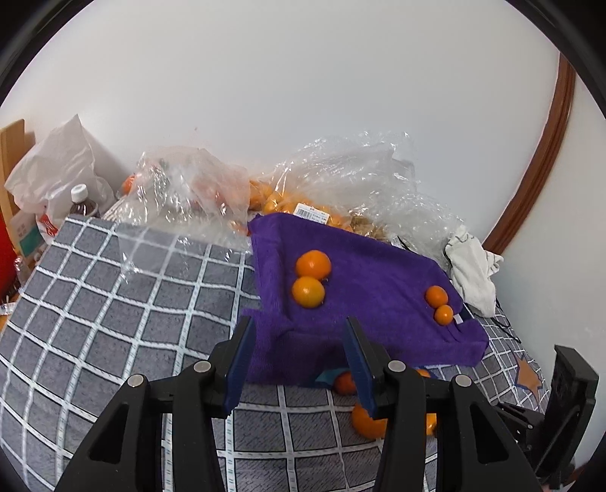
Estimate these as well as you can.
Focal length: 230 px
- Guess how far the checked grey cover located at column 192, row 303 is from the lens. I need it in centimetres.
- About 20 centimetres.
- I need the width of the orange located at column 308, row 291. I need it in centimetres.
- About 4 centimetres.
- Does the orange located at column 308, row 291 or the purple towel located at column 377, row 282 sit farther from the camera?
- The purple towel.
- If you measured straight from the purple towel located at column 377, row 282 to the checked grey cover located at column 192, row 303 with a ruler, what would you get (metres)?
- About 0.26 metres.
